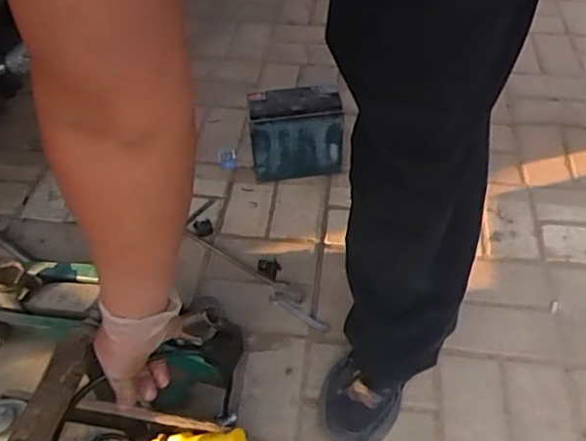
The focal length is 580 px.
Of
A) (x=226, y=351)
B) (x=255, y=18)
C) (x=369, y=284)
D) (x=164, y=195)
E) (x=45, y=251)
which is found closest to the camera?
(x=164, y=195)

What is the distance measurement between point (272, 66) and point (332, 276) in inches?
23.44

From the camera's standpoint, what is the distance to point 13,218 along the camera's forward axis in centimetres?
102.3

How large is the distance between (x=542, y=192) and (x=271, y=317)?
58.8cm

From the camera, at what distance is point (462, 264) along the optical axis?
70.8cm

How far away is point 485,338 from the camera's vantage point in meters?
0.910

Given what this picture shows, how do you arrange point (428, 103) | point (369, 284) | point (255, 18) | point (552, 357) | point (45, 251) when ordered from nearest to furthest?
point (428, 103)
point (369, 284)
point (552, 357)
point (45, 251)
point (255, 18)

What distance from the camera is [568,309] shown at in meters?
0.936

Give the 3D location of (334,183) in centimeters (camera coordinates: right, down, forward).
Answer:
(8.1, -7.1, 111.2)

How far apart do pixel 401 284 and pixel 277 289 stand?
311mm

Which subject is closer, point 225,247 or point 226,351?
point 226,351

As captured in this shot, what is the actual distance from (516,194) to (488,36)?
0.689 metres

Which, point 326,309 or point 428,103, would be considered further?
point 326,309

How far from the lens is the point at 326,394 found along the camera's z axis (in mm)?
820

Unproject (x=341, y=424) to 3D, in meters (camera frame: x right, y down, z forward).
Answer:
(0.065, 0.274, 0.773)

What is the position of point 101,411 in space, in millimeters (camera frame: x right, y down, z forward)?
(-245, 244, 736)

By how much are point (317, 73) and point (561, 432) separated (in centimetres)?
91.3

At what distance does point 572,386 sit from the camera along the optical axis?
851 millimetres

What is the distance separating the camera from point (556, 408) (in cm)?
82.6

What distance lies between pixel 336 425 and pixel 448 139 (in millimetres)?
440

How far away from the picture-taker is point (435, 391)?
842mm

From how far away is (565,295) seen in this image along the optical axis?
3.126ft

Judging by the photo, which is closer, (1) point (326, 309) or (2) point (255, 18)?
(1) point (326, 309)
